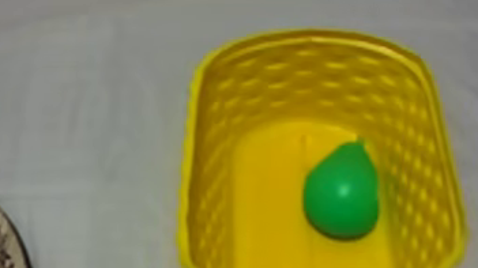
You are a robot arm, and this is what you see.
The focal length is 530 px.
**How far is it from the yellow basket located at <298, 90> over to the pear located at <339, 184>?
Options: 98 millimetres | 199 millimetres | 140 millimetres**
98 millimetres

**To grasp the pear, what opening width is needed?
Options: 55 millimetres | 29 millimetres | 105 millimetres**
55 millimetres

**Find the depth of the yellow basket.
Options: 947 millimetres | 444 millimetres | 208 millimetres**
444 millimetres

